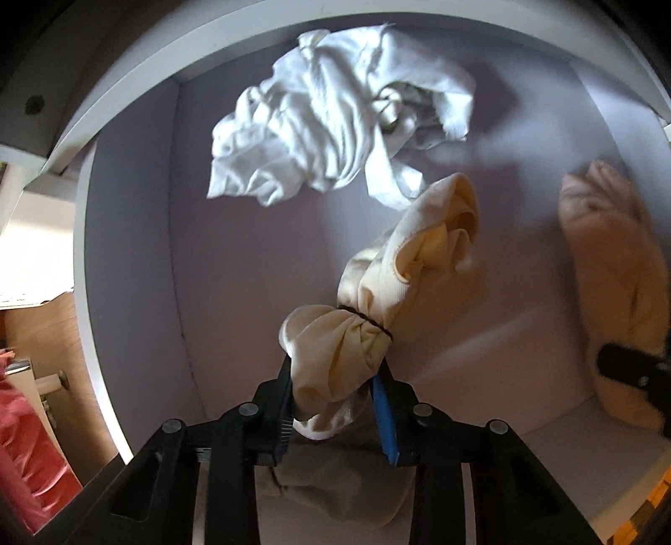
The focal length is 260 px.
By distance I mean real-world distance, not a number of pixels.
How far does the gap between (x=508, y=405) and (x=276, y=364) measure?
0.626 feet

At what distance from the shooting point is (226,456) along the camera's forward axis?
0.051 metres

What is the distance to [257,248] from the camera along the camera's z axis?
0.190 meters

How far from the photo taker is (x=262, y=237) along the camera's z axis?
18.9 centimetres

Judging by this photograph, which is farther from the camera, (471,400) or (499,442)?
(471,400)

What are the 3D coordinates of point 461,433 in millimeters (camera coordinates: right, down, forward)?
(39, 44, 62)

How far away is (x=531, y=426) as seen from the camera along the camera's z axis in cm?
14.7

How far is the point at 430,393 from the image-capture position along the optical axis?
0.163m

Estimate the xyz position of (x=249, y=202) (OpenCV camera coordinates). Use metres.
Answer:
(-0.067, -0.070, 0.189)

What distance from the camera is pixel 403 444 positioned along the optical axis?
0.060 meters

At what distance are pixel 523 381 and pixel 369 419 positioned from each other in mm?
125

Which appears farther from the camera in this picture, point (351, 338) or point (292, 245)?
point (292, 245)

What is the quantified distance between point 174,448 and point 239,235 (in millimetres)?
169

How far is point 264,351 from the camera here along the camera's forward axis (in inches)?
7.66

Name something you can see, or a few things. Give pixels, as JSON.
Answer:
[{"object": "crumpled white cloth", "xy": [327, 122]}]

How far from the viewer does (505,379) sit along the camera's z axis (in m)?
0.153

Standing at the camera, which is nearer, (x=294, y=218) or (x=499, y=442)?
(x=499, y=442)

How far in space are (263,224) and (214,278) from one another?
0.205 ft
